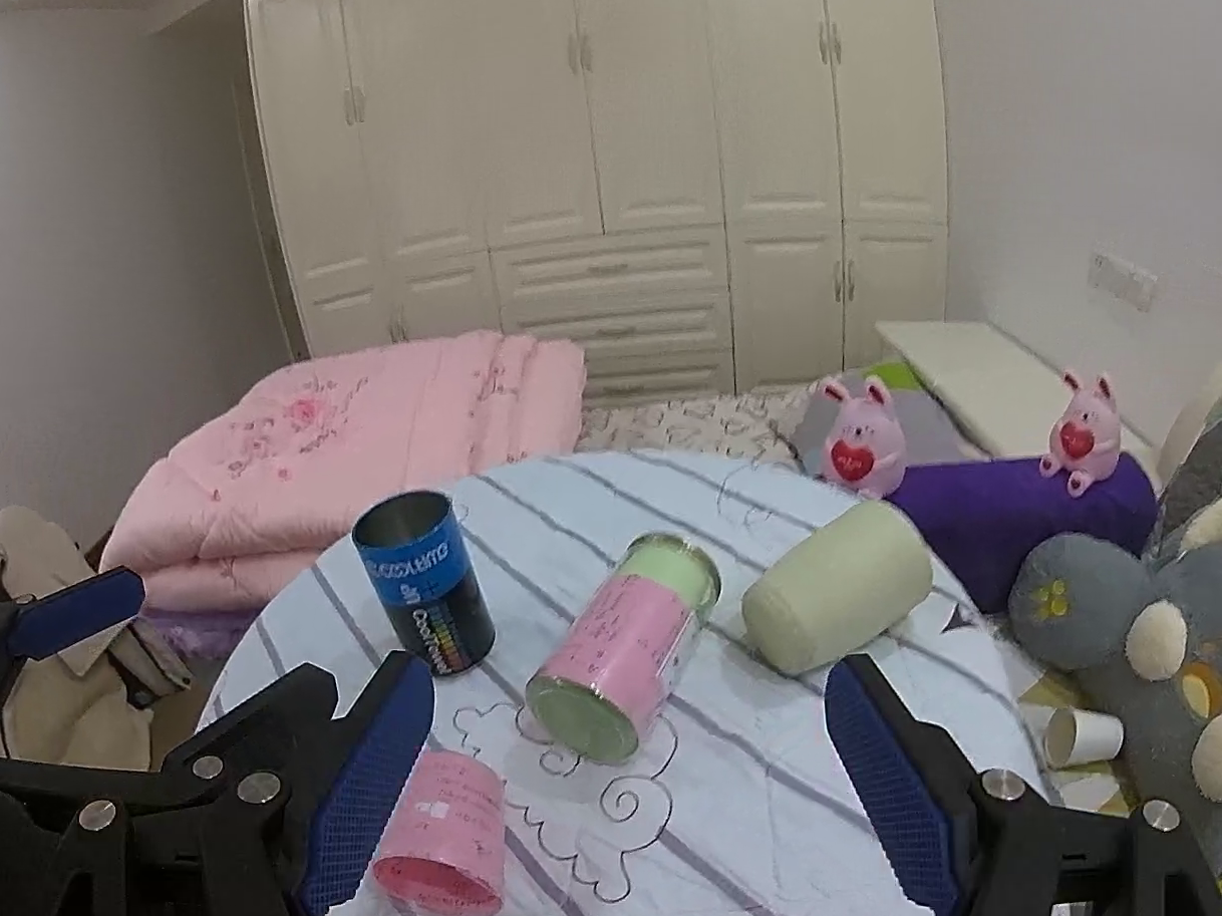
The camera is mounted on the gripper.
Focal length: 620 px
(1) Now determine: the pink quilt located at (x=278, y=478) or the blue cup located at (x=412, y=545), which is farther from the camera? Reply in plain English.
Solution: In this photo, of the pink quilt located at (x=278, y=478) and the blue cup located at (x=412, y=545), the more distant one is the pink quilt.
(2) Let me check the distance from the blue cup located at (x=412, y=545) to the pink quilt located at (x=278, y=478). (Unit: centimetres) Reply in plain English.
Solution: A string stretched from the blue cup located at (x=412, y=545) to the pink quilt located at (x=278, y=478) would measure 84 centimetres.
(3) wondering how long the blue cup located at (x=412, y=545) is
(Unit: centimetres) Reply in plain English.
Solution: Taking its longest dimension, the blue cup located at (x=412, y=545) measures about 12 centimetres.
